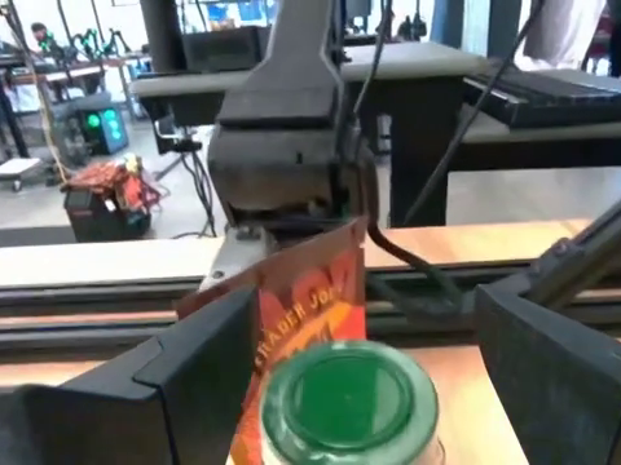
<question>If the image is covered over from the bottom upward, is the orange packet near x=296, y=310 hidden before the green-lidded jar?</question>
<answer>no</answer>
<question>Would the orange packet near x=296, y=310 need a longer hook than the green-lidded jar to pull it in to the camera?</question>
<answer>yes</answer>
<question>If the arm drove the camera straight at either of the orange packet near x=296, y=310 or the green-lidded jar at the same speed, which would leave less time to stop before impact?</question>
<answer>the green-lidded jar</answer>
